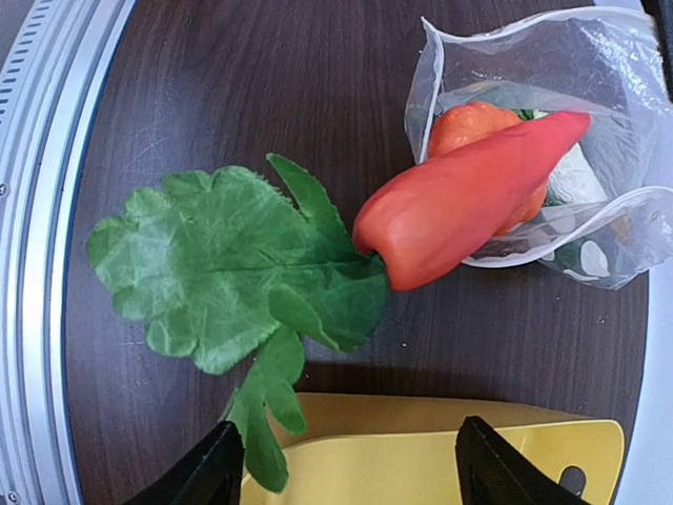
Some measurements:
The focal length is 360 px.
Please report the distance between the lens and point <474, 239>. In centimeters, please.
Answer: Roughly 13.1 cm
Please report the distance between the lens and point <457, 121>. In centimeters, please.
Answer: Roughly 17.7 cm
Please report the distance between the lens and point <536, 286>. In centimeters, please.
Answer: Roughly 32.7 cm
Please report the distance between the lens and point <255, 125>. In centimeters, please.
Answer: Roughly 26.8 cm
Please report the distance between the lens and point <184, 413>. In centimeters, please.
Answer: Roughly 23.3 cm
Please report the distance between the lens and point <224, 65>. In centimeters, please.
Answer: Roughly 26.6 cm
